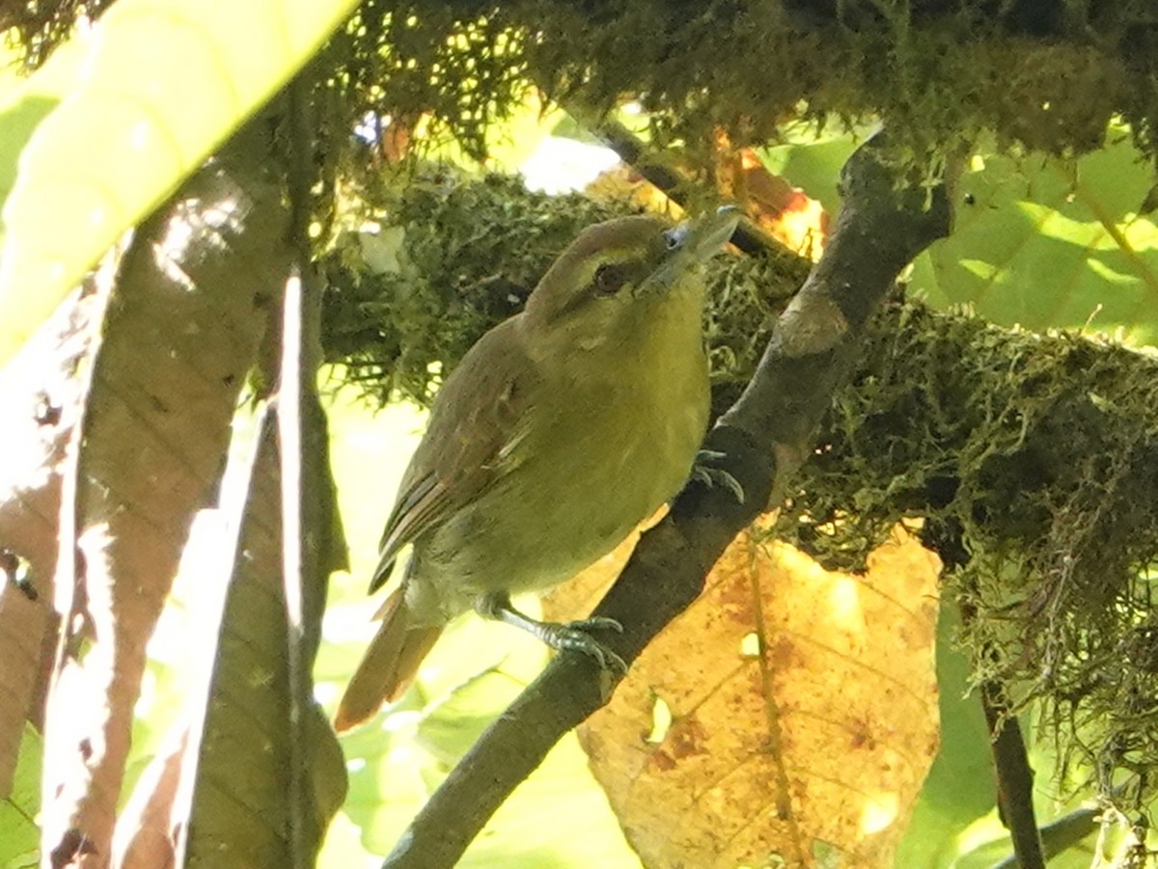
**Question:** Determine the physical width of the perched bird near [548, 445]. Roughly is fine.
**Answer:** roughly 6 centimetres

